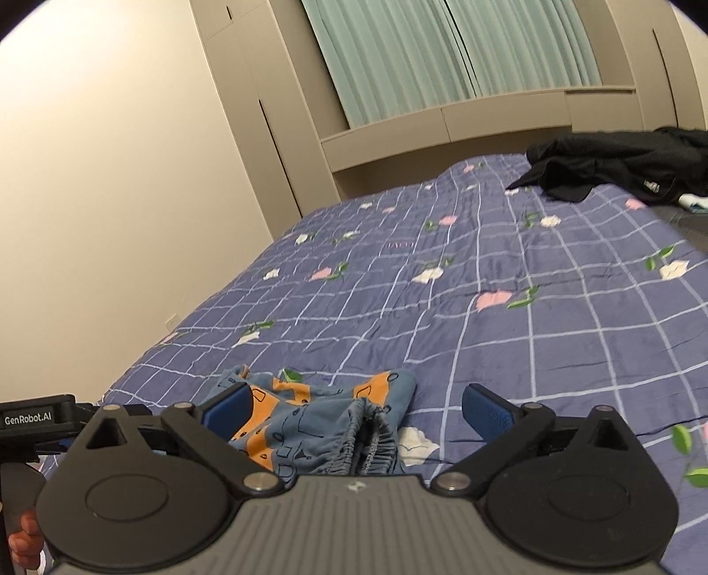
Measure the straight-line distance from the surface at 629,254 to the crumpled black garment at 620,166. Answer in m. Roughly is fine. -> around 0.4m
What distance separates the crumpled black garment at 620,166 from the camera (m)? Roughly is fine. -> around 0.5m
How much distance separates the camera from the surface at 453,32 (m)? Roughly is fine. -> around 1.4m
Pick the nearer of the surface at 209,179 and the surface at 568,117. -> the surface at 568,117
